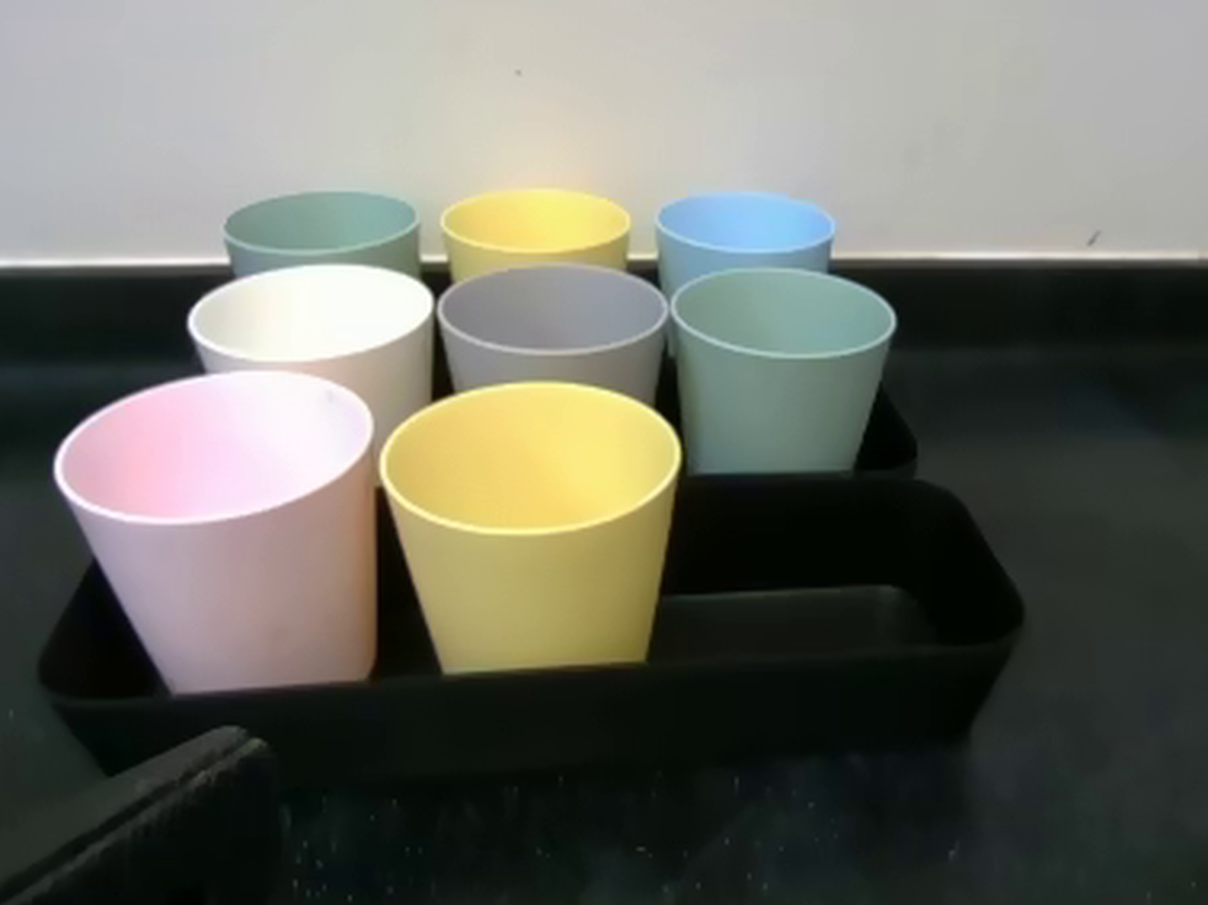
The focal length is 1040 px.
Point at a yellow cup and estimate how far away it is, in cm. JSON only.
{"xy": [528, 465], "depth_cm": 30.2}
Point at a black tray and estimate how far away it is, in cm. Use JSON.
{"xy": [842, 605], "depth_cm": 34.9}
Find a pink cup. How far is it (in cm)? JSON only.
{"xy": [215, 481], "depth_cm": 28.5}
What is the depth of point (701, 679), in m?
0.269
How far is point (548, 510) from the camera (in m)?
0.309
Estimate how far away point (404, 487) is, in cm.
26.8
